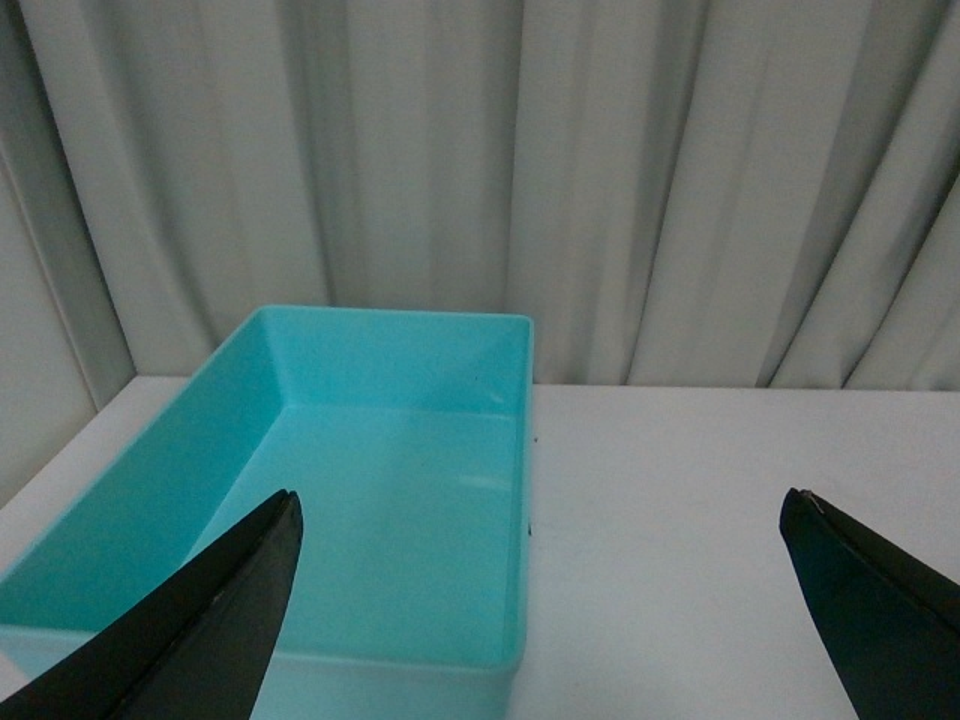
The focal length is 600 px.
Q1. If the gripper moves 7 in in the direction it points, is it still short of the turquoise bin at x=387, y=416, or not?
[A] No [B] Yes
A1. B

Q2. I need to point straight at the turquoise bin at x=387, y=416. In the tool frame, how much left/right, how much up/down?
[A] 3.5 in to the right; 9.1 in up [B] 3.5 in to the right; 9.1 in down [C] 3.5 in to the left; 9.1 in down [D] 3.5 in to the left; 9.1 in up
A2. C

